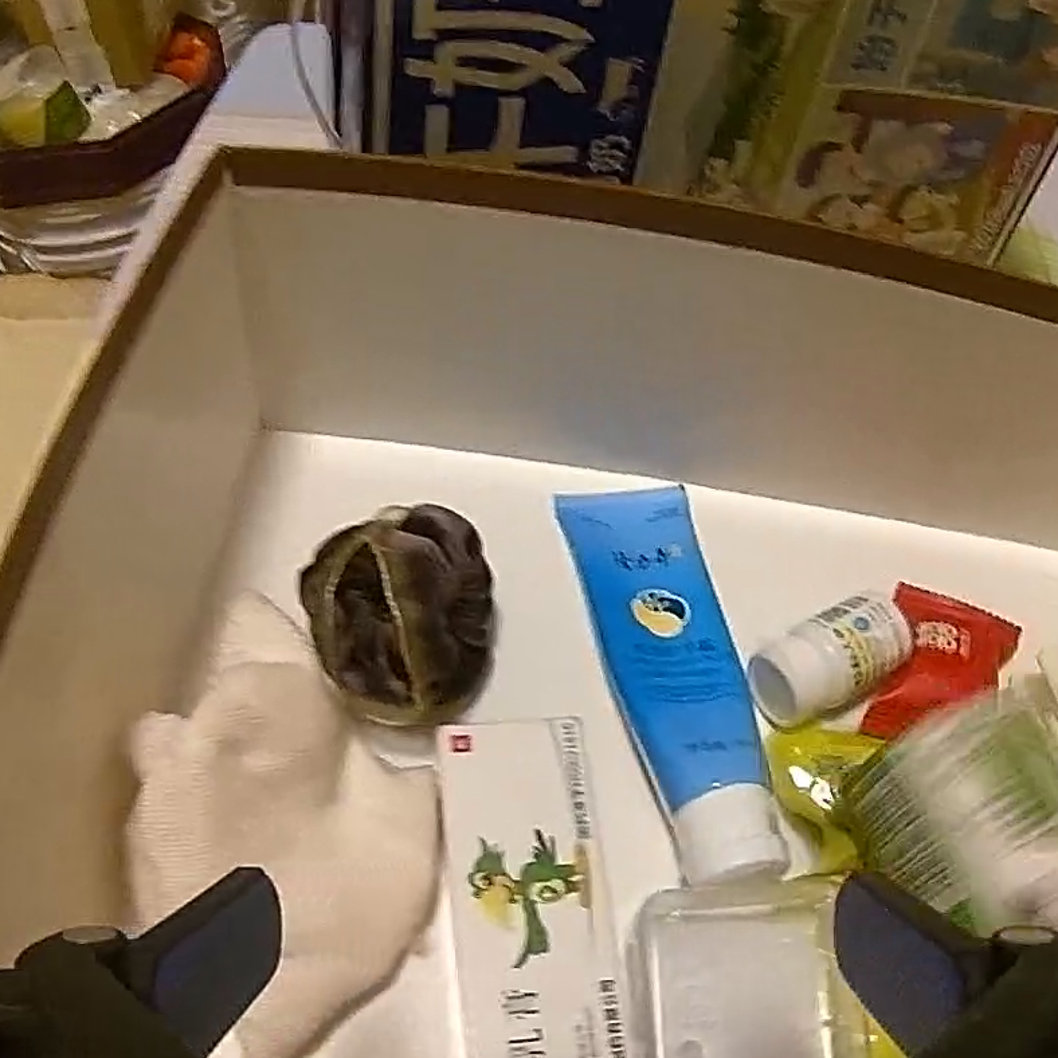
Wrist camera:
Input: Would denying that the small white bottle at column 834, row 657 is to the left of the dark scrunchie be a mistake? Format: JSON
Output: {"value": "no"}
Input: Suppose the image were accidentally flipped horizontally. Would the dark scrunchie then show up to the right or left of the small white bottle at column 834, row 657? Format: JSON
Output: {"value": "right"}
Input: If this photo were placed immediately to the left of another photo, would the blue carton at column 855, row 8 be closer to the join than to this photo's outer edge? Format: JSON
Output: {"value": "yes"}
